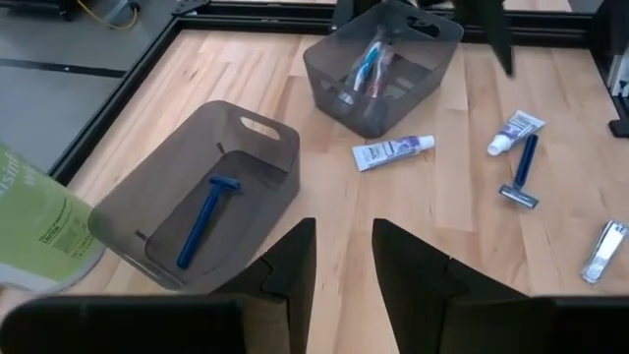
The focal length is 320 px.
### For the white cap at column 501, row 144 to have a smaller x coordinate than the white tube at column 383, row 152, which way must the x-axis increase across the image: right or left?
Left.

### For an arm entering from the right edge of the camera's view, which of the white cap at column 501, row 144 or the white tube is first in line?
The white cap.

